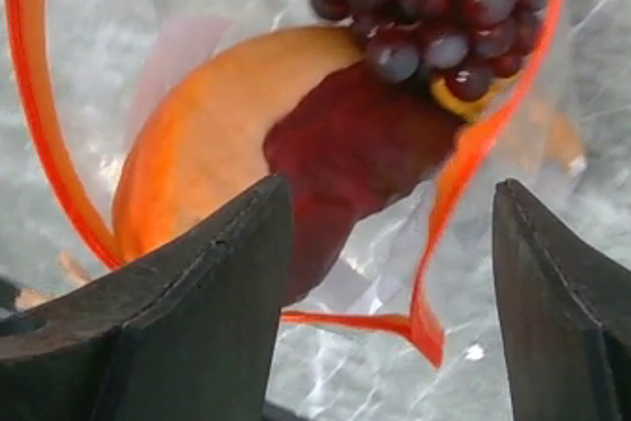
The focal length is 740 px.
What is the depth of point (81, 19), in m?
0.45
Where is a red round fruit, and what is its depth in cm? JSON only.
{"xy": [470, 79], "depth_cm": 26.1}
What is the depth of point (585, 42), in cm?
40.4
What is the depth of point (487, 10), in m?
0.25
